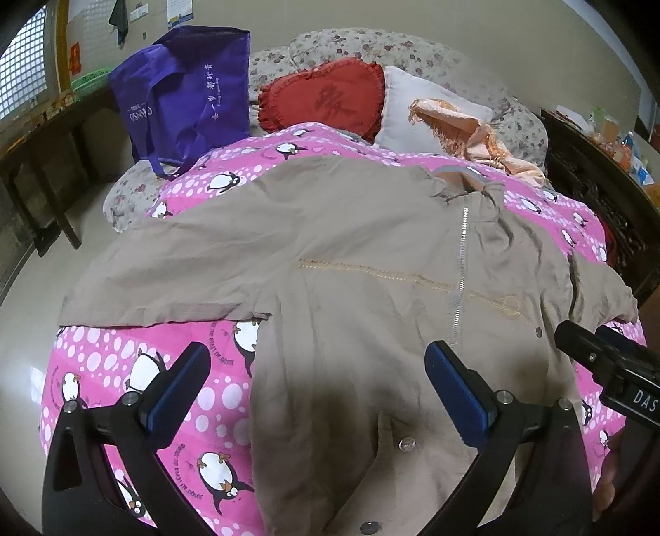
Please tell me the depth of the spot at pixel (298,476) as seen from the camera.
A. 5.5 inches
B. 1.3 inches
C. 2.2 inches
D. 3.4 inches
A
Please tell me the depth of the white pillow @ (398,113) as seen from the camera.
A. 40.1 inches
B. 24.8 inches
B
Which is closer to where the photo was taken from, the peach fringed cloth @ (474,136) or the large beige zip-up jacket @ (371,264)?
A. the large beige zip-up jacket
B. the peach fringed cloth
A
